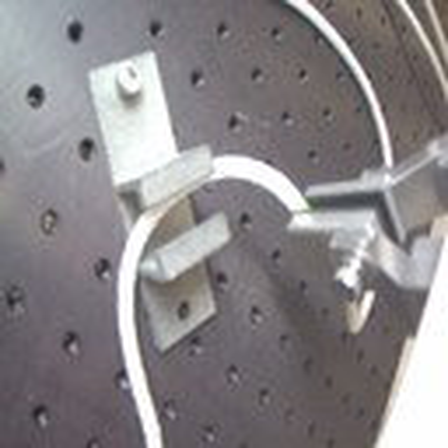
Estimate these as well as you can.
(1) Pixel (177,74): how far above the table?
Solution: 0.000 m.
